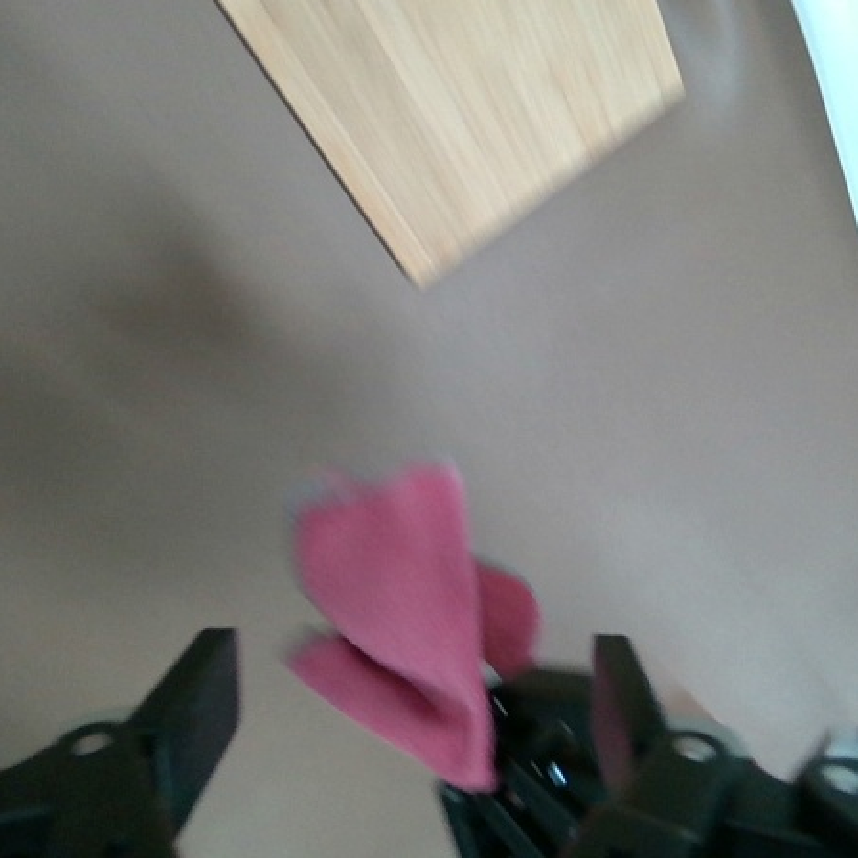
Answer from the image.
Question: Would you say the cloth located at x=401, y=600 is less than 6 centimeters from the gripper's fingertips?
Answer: Yep.

